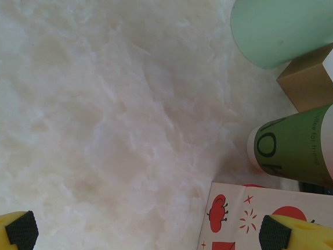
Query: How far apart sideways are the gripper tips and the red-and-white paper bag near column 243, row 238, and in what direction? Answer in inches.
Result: right 3.1 in
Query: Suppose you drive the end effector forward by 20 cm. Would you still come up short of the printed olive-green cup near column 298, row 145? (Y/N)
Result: N
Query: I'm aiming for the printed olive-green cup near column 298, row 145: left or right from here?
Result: right
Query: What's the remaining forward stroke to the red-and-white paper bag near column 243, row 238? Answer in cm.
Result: about 6.3 cm
